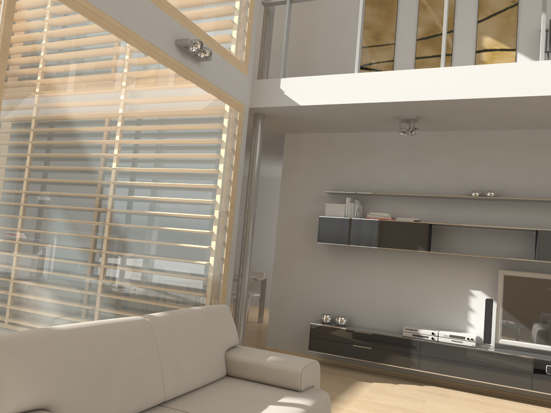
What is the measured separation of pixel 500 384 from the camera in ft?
15.1

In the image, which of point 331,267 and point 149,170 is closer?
point 149,170

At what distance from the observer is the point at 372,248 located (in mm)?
5329

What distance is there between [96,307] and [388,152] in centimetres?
365

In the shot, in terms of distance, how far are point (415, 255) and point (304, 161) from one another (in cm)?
173

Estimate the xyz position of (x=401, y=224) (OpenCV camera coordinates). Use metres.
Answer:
(1.33, 0.19, 5.13)

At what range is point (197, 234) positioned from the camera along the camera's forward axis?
4351 millimetres

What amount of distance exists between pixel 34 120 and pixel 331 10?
14.3 feet

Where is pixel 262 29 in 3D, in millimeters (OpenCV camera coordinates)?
(-140, -1969, 5392)

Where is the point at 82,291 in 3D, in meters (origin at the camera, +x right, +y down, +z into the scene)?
(-1.25, 0.55, 3.15)

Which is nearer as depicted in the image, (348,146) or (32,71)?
(32,71)

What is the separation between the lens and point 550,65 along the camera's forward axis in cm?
400

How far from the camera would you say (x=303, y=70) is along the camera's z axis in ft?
20.1

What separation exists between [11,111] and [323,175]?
381cm

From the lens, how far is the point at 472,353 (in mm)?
4715

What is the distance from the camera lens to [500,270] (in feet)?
16.0

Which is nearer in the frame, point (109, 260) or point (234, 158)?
point (109, 260)

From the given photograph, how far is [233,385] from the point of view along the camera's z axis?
286cm

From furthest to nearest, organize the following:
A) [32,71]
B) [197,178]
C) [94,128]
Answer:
[197,178]
[94,128]
[32,71]

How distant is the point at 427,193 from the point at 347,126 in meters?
1.16

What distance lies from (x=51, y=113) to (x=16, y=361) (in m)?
1.60

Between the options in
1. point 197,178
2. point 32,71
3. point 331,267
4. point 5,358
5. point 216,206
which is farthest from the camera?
point 331,267

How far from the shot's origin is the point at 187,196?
4.17 m
